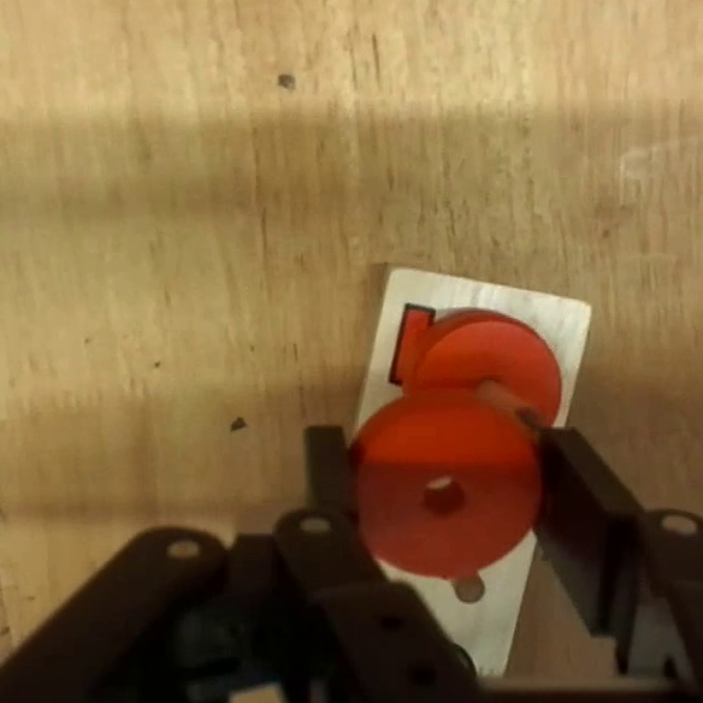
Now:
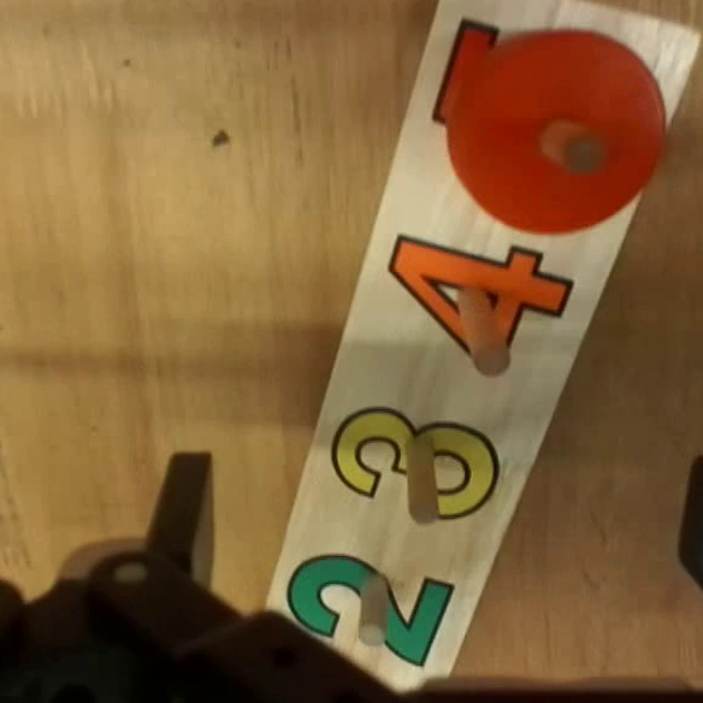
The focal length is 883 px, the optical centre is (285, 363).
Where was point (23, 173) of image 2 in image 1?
[61, 459]
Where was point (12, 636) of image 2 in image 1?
on the gripper
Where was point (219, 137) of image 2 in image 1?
[237, 423]
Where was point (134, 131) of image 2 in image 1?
[162, 421]
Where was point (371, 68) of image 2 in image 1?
[364, 365]
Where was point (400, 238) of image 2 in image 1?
hidden
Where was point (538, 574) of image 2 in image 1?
out of view
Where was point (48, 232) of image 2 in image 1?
[82, 509]
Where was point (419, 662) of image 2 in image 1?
out of view
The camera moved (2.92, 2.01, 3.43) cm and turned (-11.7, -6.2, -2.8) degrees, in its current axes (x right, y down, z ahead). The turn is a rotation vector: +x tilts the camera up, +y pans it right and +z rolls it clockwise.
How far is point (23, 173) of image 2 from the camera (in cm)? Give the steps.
In image 1: (61, 459)
Lens distortion: small
Corrected for the turn = (61, 459) rotated by (11.7, 6.2, 2.8) degrees = (161, 269)
Parallax in x = 161 - 23 = 138 px
Pixels from centre = 161 - 285 = -124 px
Depth = (focal length * move right - pixels from centre * move ahead) / parallax = (883 * 2.92 - (-124) * 3.43) / 138 = (2578.36 - (-425.32)) / 138 = 3003.68 / 138 = 21.8 cm
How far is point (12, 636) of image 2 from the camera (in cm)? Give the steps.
In image 1: it moves with the camera, so can't triangulate
Depth by eye: about 10.4 cm
